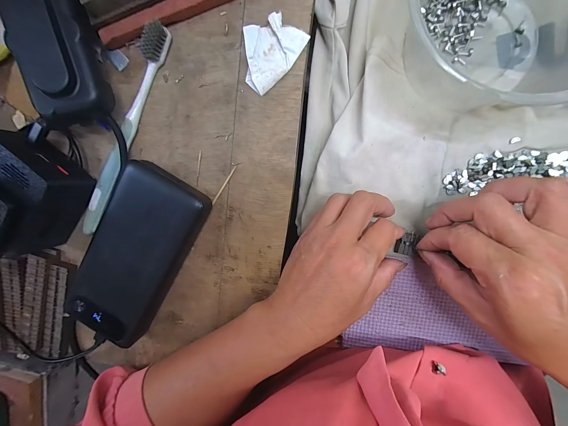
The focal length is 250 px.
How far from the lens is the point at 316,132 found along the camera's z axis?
0.771 ft

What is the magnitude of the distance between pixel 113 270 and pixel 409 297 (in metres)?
0.268

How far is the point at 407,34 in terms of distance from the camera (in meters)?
0.215

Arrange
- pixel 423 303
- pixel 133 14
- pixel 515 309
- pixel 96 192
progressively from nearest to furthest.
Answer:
pixel 515 309
pixel 133 14
pixel 96 192
pixel 423 303

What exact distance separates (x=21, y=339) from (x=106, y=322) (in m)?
0.103

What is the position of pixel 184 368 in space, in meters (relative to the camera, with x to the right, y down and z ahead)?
(-0.081, 0.126, 0.202)

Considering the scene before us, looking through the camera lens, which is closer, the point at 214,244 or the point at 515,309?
the point at 515,309

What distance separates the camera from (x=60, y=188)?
193 mm

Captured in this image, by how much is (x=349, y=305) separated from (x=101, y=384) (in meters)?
0.226

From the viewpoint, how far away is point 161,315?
239 millimetres

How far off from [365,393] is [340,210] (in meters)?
0.122

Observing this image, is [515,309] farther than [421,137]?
No

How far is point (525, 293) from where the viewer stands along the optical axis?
0.452 ft

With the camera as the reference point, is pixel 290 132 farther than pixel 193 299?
No

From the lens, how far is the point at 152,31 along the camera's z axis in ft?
0.613

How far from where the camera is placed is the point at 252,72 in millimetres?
193

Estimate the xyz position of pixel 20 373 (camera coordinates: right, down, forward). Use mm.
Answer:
(-336, 204, 312)

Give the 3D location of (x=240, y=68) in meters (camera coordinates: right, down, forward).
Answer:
(-0.034, -0.114, 0.200)

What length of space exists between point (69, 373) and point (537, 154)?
1.993 feet

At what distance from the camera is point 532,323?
13.9cm

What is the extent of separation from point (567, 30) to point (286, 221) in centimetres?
26.2

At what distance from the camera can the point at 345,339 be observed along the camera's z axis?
25.2 centimetres

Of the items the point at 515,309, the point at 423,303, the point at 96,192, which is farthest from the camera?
the point at 423,303
